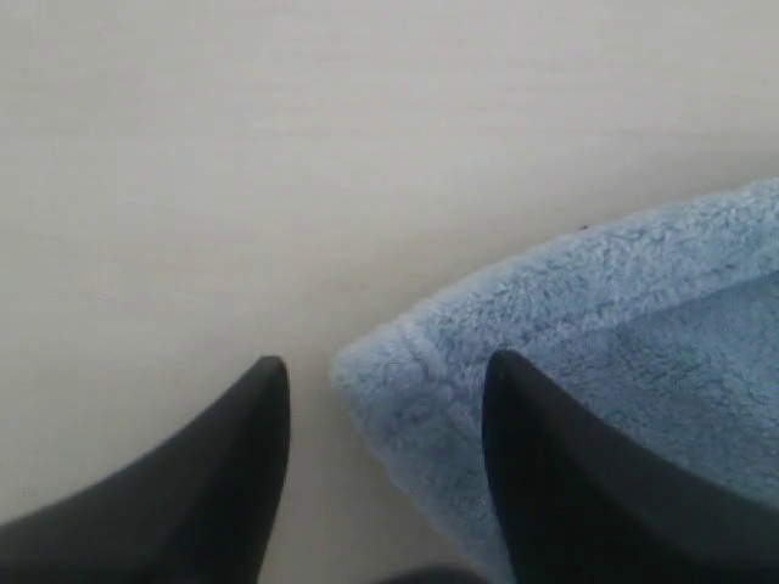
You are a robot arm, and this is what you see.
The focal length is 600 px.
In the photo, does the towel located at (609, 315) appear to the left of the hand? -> no
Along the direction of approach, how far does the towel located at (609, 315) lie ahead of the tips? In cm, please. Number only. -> 2.0
